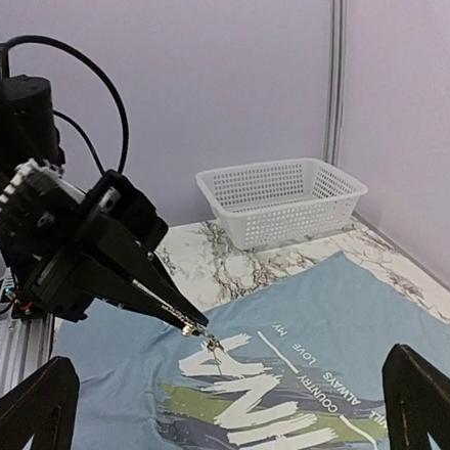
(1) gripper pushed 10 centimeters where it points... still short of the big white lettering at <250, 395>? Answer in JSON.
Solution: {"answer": true}
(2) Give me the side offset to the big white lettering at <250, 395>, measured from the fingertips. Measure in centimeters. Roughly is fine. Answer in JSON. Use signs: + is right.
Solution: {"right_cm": 4}
